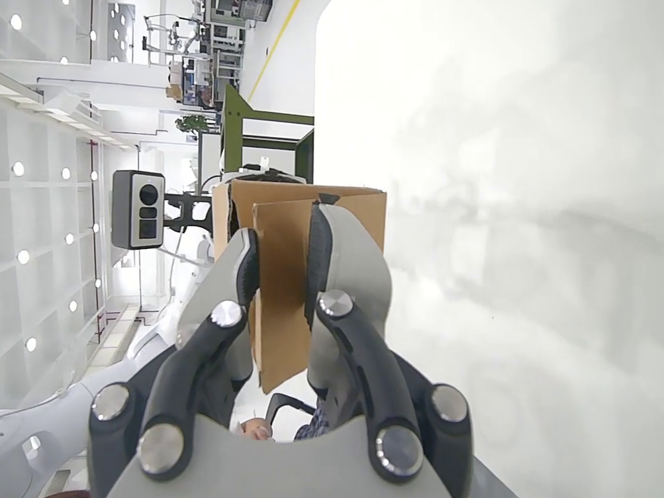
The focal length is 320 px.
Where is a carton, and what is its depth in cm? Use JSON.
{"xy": [277, 210], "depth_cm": 12.6}
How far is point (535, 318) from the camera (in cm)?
22.9
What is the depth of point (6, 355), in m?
4.189
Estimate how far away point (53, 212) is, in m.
5.212
